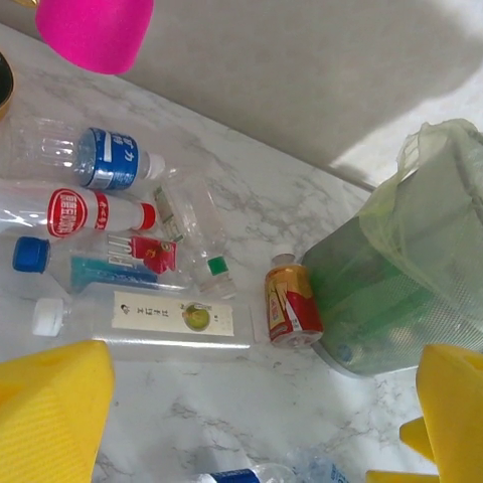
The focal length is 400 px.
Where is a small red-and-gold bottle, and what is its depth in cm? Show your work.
Position in the image: (293, 303)
Edges: (266, 298), (312, 294)
Apparent size = sqrt((312 - 266)^2 + (298 - 294)^2) = 46 px
Real size: about 5.9 cm
Distance from the camera = focal length * real size / apparent size = 400 * 5.9 / 46 = 51.3 cm
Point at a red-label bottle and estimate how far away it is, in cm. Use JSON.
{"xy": [62, 211], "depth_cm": 35.3}
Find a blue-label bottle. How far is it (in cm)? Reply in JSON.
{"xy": [107, 155], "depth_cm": 40.4}
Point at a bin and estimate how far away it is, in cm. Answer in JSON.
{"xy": [464, 262], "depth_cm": 37.3}
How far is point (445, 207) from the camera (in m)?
0.390
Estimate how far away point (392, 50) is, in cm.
60.4
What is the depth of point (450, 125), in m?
0.421
